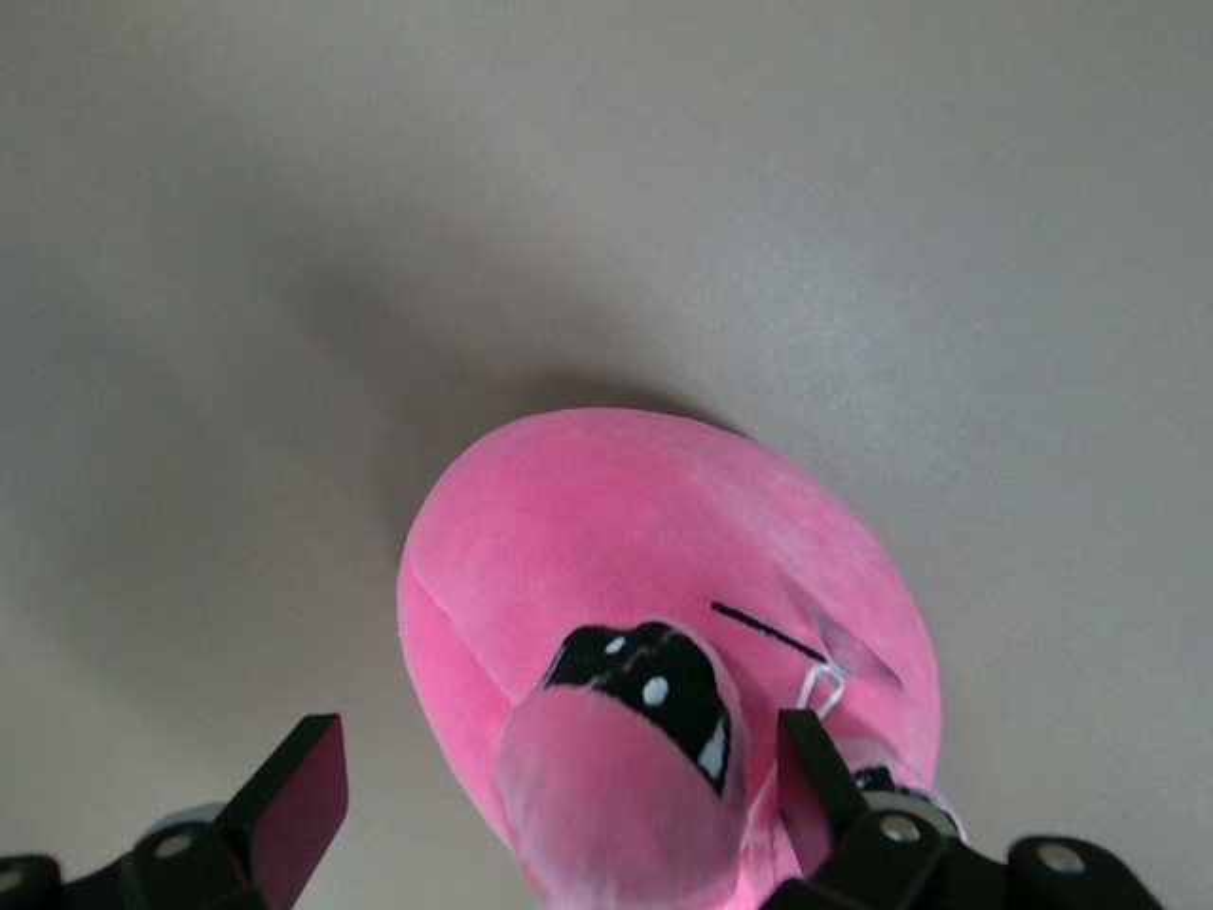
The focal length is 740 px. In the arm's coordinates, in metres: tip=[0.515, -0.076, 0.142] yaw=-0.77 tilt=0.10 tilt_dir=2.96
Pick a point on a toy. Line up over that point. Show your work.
Toy: at (630, 586)
Spot straight below the gripper: (562, 725)
Gap right in the picture ≈ 0.014 m
Gap up in the picture ≈ 0.023 m
Picture right, in the arm's axes = (cos(yaw), sin(yaw)) = (cos(-0.77), sin(-0.77)) = (0.718, -0.696)
Picture up, in the arm's axes = (-sin(yaw), cos(yaw)) = (0.696, 0.718)
Move = gap right × picture right + gap up × picture up = 0.014 × (0.718, -0.696) + 0.023 × (0.696, 0.718) = (0.026, 0.007) m
Goal = tip + move = (0.515, -0.076) + (0.026, 0.007) = (0.541, -0.069) m
Length of the move = √(0.026² + 0.007²) = 0.027 m
Lined up before the move (within 0.02 m)? 0.027 ≥ 0.02, so no
